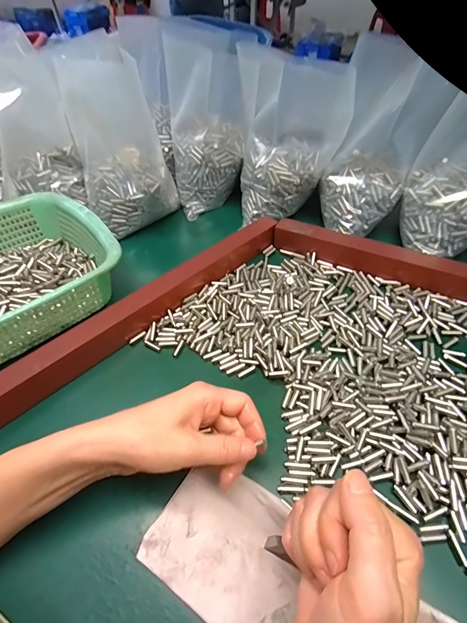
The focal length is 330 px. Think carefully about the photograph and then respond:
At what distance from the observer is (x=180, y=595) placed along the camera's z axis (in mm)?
220

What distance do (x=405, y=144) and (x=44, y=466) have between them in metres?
0.48

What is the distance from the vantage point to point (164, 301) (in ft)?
1.23

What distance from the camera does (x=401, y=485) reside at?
10.22 inches

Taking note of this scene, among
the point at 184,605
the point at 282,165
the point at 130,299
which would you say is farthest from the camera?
the point at 282,165

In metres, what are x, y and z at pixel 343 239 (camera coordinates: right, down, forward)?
(0.144, -0.094, 0.427)

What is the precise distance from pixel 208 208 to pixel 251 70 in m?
0.20

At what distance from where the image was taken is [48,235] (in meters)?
0.48

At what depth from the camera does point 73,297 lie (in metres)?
0.35

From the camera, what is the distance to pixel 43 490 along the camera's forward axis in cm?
22.0

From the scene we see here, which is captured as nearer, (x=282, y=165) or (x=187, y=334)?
(x=187, y=334)

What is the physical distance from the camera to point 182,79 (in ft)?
1.44

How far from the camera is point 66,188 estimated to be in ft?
1.56

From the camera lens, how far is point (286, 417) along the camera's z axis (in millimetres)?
300

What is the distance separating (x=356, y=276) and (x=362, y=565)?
33.2 centimetres

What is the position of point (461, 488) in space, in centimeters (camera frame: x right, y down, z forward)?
(17.7, 13.8, 25.6)

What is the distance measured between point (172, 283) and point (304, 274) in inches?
6.59

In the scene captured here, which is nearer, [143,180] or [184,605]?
[184,605]

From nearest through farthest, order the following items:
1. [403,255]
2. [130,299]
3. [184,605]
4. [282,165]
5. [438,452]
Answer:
1. [184,605]
2. [438,452]
3. [130,299]
4. [403,255]
5. [282,165]

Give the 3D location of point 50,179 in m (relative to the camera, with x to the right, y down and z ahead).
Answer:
(-0.258, -0.186, 0.463)

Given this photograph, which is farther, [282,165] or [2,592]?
[282,165]

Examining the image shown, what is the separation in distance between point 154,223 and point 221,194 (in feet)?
0.38

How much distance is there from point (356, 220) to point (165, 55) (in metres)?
0.34
